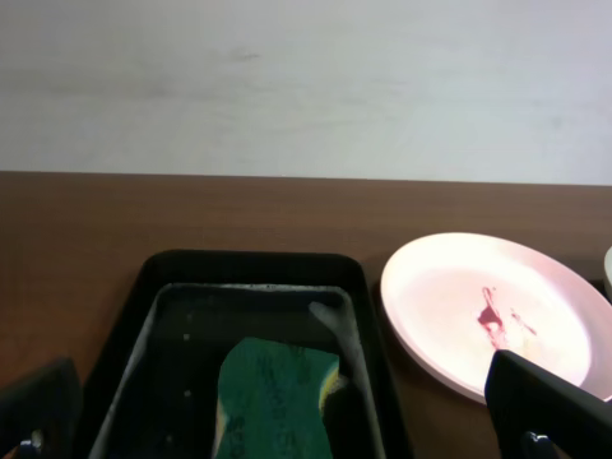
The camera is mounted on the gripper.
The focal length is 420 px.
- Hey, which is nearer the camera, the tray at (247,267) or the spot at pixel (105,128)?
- Looks like the tray at (247,267).
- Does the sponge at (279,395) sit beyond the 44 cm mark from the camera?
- no
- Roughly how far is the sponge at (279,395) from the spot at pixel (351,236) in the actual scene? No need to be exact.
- 27 cm
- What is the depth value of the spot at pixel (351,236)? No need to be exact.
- The spot at pixel (351,236) sits about 51 cm away.
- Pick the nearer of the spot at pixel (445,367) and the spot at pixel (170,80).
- That would be the spot at pixel (445,367).
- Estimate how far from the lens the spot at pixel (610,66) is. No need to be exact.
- 58 cm.
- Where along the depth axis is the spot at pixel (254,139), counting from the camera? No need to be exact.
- I'd say 60 cm.
